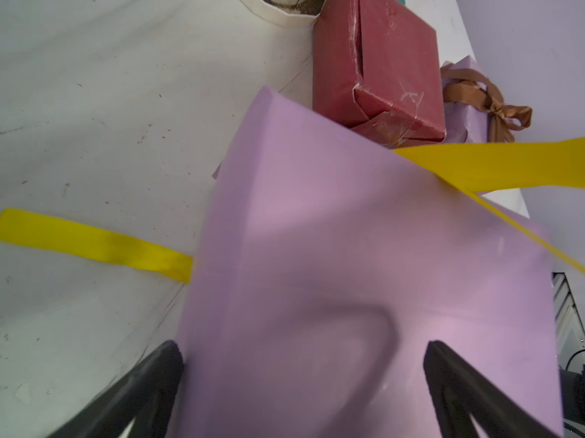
[request] Depth reading at the tied brown bow near (493, 107) (millimetres)? A rough figure will do. Just the number.
[reply] 307
[request] 70 mm — is the spot at (63, 268) closer than that to the camera?
[reply] no
[request] Range to the spot at (259, 42) (millimetres)? A rough figure will do. Just the number.
[reply] 261
